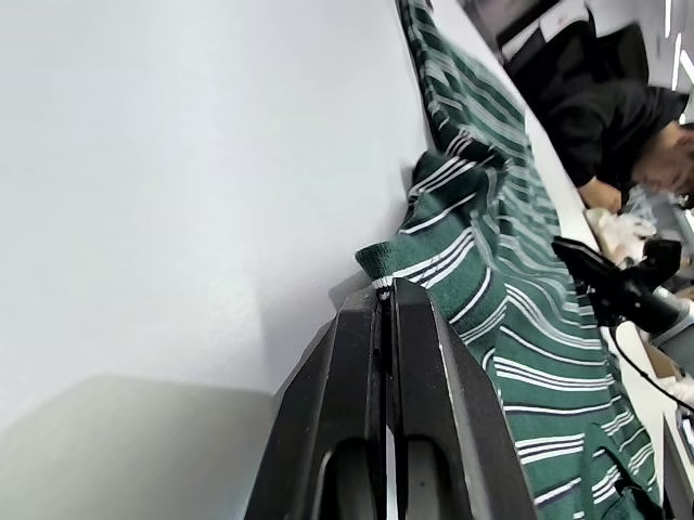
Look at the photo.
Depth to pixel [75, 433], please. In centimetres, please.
7.2
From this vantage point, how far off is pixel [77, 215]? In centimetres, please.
7.9
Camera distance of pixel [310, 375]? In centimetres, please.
6.3
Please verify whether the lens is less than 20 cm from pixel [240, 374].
Yep
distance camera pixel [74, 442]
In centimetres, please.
7.1
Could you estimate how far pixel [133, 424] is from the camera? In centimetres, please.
7.7
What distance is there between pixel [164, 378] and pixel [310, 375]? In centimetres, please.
4.2
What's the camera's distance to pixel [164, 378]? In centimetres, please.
8.0
